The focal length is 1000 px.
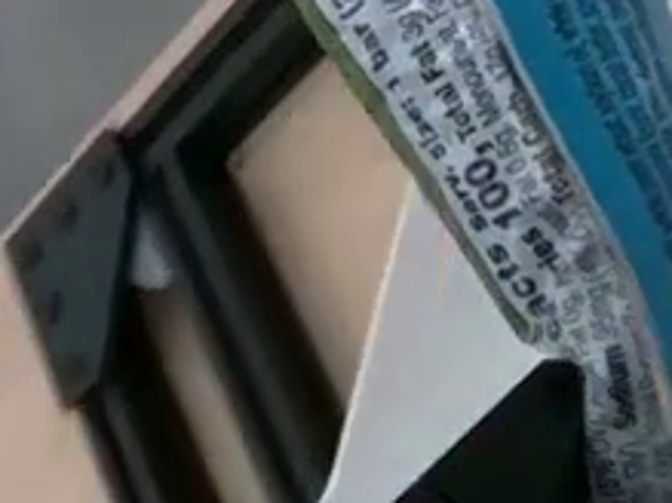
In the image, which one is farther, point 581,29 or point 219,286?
point 219,286

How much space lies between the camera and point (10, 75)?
2028 millimetres

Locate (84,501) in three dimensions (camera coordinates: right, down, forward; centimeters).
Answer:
(-7.7, 7.9, 33.9)

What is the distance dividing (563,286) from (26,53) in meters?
2.030

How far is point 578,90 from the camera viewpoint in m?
0.084

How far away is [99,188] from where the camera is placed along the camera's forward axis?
0.314m

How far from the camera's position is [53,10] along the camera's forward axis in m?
1.949

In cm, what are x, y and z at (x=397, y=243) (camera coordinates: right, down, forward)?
(1.2, -0.2, 19.4)

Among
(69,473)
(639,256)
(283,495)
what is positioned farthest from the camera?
(69,473)

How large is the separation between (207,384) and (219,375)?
2.1cm

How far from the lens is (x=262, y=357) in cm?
27.5

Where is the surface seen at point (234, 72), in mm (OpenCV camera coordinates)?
(-27, -50, 286)

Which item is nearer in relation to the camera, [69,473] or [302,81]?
[302,81]

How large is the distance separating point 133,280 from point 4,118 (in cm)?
183.0

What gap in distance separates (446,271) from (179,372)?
131 millimetres

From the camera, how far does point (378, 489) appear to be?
0.209 meters

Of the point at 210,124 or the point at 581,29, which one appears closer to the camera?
the point at 581,29

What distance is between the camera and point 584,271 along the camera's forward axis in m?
0.084

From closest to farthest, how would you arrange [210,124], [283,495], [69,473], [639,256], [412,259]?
[639,256] < [412,259] < [283,495] < [210,124] < [69,473]

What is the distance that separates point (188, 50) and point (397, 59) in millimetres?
223

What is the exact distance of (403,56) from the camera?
0.085 meters

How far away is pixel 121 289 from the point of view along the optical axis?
0.310m
